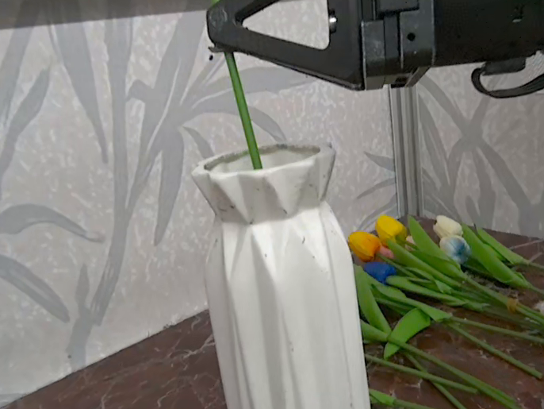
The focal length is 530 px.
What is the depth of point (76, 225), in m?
0.628
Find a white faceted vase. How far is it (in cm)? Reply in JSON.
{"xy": [277, 257], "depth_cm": 25.0}
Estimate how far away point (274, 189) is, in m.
0.243
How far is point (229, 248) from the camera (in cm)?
25.7
